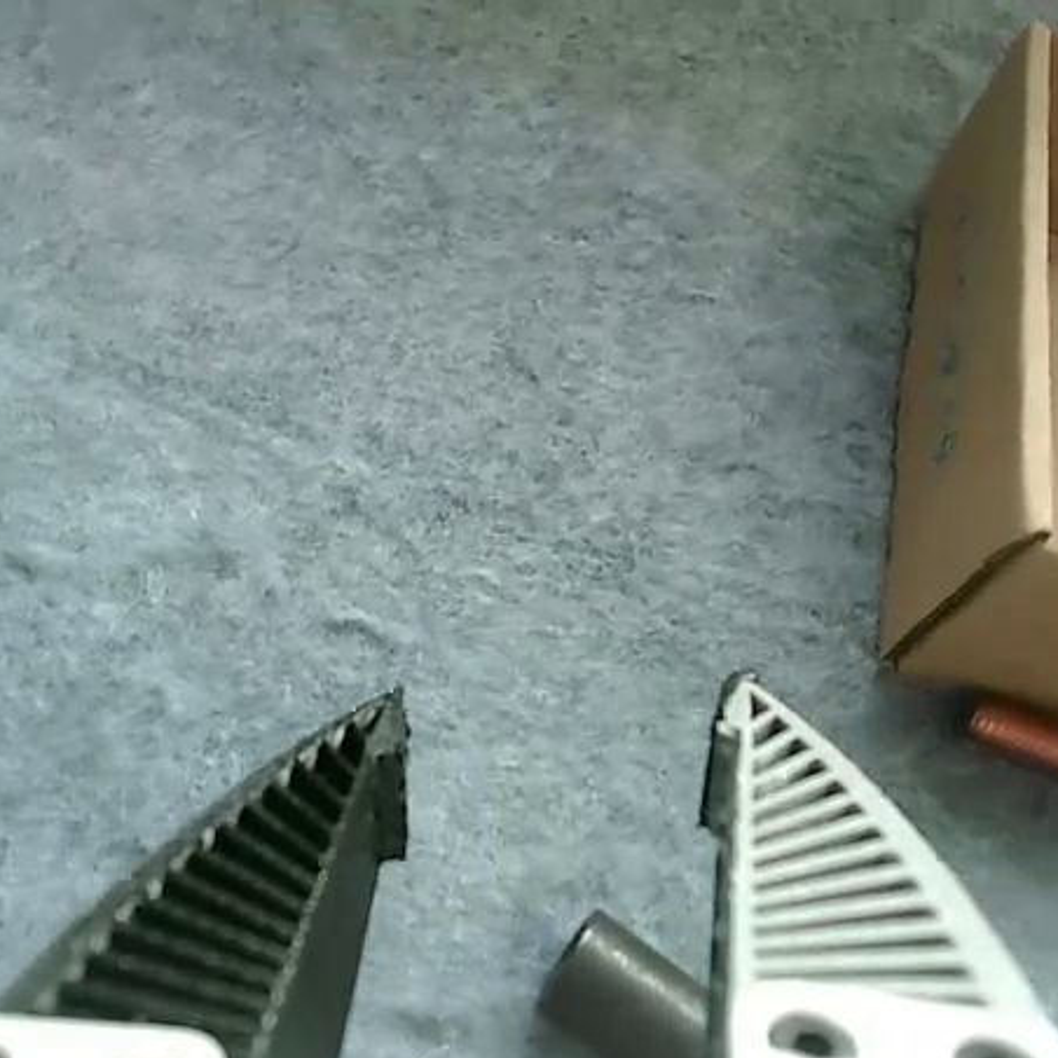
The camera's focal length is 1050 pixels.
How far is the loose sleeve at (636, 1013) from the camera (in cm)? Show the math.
Real span ≈ 1.7 cm
Opposite edges: (606, 1056), (673, 963)
Span in pixels = √((673 - 606)² + (1056 - 963)²) = 115 px
Depth = focal length · real span / span in pixels = 1050 · 1.7 / 115 = 15.5 cm
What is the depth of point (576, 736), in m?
0.194
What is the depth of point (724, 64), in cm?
30.6
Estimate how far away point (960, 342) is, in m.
0.217
